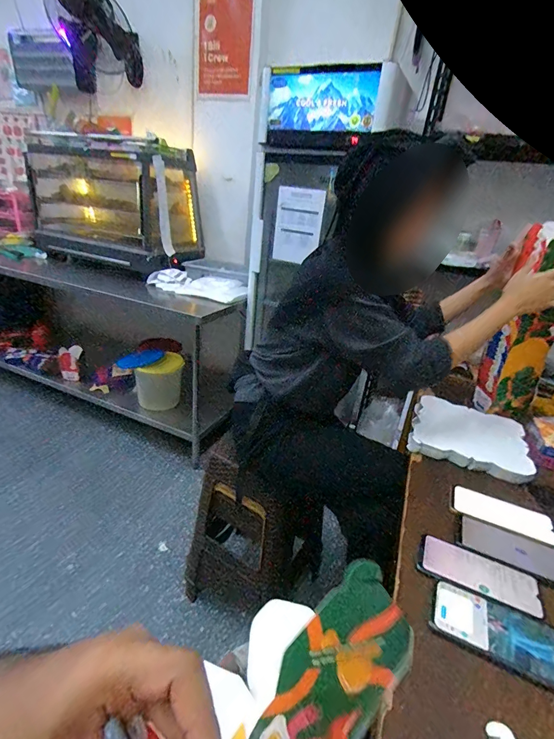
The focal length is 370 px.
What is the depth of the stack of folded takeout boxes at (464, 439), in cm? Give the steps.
Opposite edges: (410, 433), (536, 472)
Actual size parallel to the image plane ≈ 32.4 cm
Size in pixels = √((536 − 410)² + (472 − 433)²) = 132 px
Depth = focal length × actual size ÷ size in pixels = 370 × 32.4 ÷ 132 = 90.8 cm
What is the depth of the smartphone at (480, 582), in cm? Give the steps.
Opposite edges: (420, 551), (540, 599)
Actual size parallel to the image plane ≈ 19.6 cm
Size in pixels = √((540 − 420)² + (599 − 551)²) = 129 px
Depth = focal length × actual size ÷ size in pixels = 370 × 19.6 ÷ 129 = 56.2 cm
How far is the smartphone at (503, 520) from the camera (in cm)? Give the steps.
Opposite edges: (453, 497), (553, 532)
Actual size parallel to the image plane ≈ 19.8 cm
Size in pixels = √((553 − 453)² + (532 − 497)²) = 106 px
Depth = focal length × actual size ÷ size in pixels = 370 × 19.8 ÷ 106 = 69.1 cm
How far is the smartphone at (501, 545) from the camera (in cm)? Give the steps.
Opposite edges: (461, 532), (553, 565)
Actual size parallel to the image plane ≈ 16.4 cm
Size in pixels = √((553 − 461)² + (565 − 532)²) = 98 px
Depth = focal length × actual size ÷ size in pixels = 370 × 16.4 ÷ 98 = 61.9 cm
